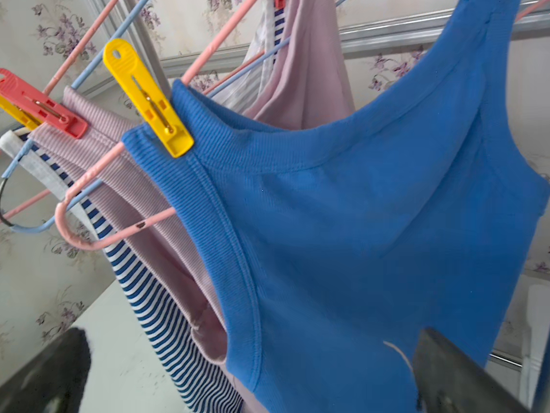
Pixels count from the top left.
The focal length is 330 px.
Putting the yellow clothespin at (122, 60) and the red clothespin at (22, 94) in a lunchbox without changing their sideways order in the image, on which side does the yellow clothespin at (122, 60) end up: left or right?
Right.

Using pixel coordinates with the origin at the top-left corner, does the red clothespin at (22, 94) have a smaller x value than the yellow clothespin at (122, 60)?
Yes.

